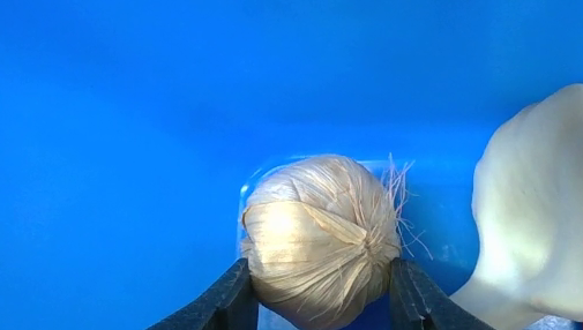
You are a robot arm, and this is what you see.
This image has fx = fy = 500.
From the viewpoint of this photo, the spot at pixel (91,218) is 13 centimetres away.
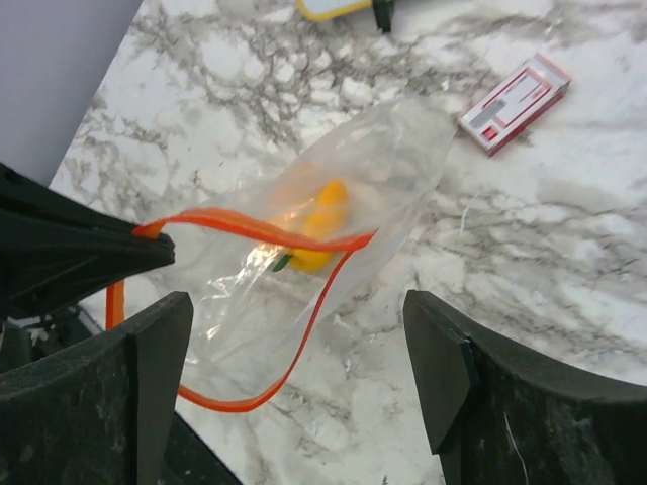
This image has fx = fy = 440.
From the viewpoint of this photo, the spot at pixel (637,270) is 29 centimetres away.
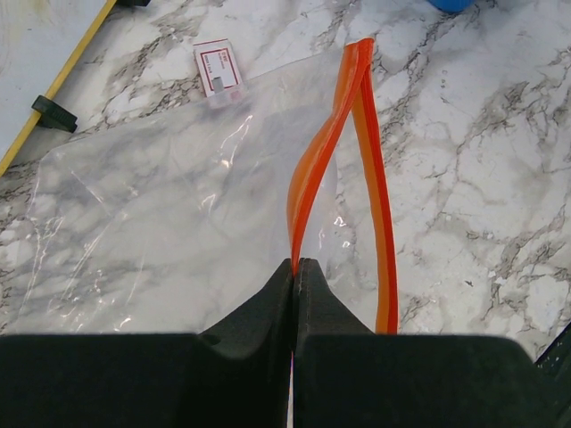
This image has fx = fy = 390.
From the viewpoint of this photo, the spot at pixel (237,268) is 34 centimetres away.
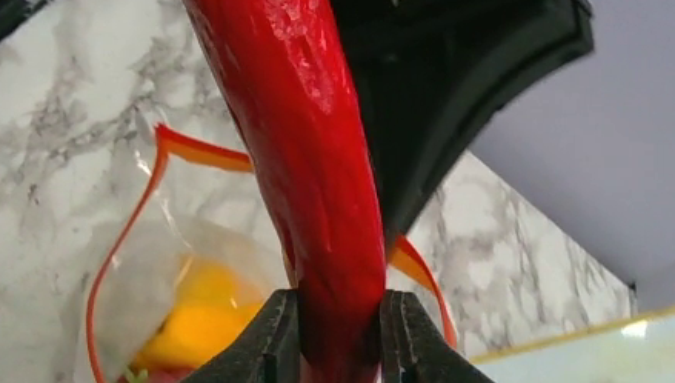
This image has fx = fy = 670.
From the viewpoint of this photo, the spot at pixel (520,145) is 80 centimetres away.
